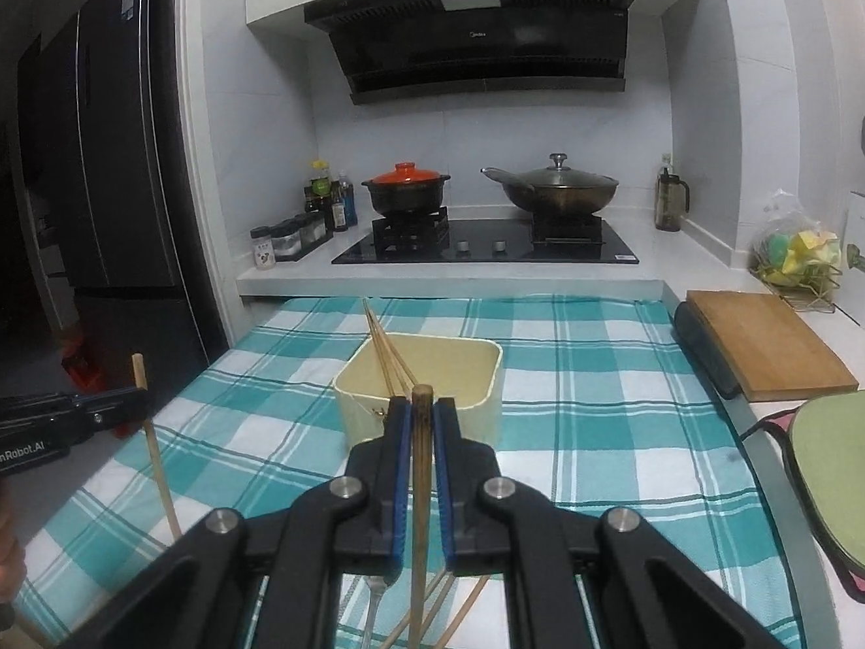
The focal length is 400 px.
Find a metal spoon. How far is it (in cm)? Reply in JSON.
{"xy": [377, 585], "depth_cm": 28.8}
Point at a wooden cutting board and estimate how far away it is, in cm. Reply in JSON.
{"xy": [761, 346], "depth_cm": 41.3}
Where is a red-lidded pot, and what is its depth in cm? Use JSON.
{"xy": [409, 189], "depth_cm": 103.6}
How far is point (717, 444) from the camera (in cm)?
37.7
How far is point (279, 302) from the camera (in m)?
0.995
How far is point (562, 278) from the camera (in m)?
0.786
